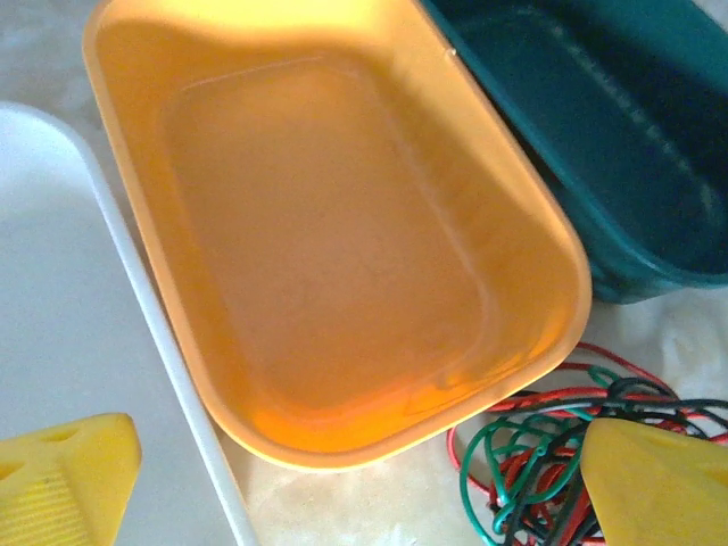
**When the dark teal plastic tub at <610, 88> is dragged toward the photo's centre, which side of it leads, left or right? Answer in JSON.**
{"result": "left"}

**The dark teal plastic tub at <610, 88> sits toward which compass direction, east or west, if this photo was taken with the camera level and looking south? Answer in JSON.**
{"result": "west"}

**If an object sitting exactly at the photo's centre swapped places with the white tray at <82, 355>, which way would that object move, left or right? Answer in JSON.**
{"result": "left"}

